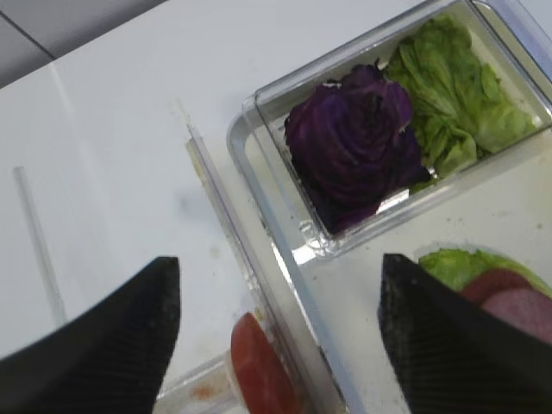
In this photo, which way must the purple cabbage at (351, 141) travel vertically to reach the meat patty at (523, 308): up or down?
down
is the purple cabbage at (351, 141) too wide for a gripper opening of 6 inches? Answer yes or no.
no
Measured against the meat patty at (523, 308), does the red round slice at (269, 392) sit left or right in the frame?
left
